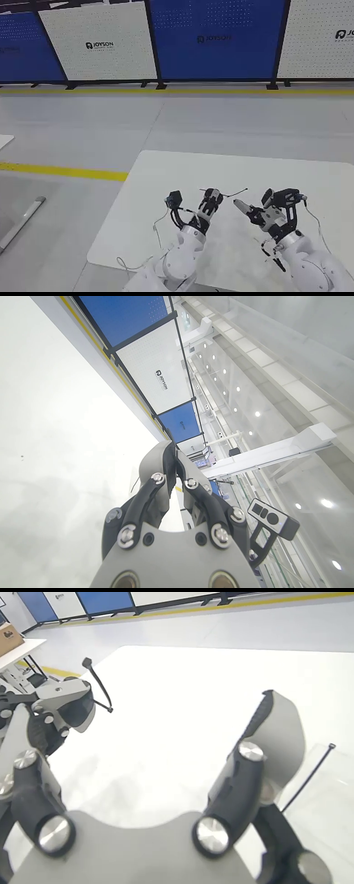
I need to know: is the spot at pixel (240, 800) nearer the camera than the spot at pixel (352, 608) is?
Yes.

What's the depth of the spot at pixel (260, 815) in this frame? Roughly is fine.
~0.09 metres.

Estimate the distance from the camera to the spot at pixel (221, 804). Roughly is fine.
~0.08 metres.

